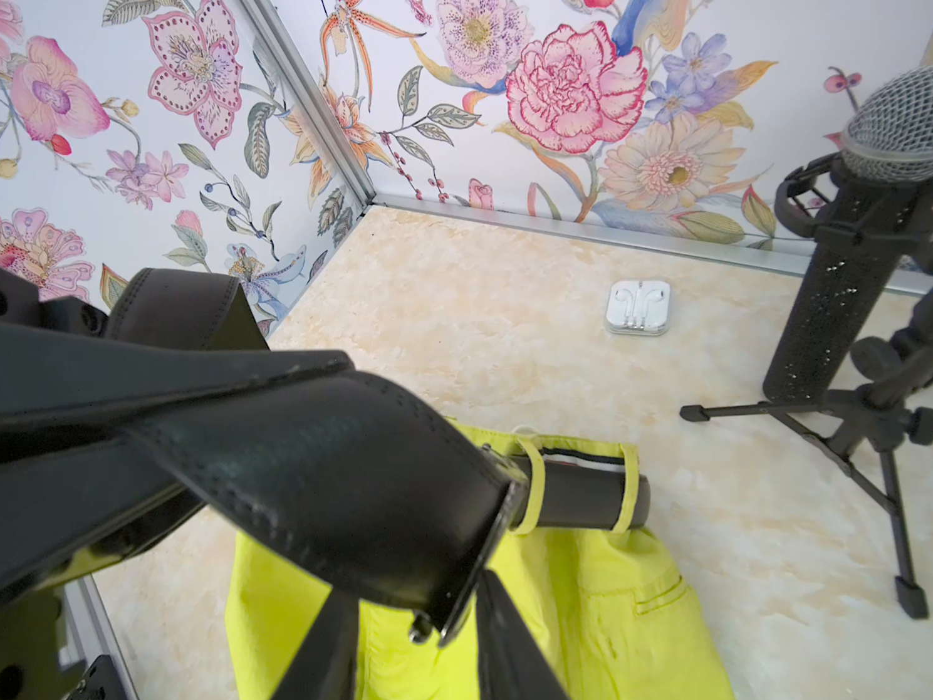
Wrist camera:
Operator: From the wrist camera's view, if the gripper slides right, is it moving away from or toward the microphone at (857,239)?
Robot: toward
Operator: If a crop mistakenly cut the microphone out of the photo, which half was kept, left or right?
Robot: left
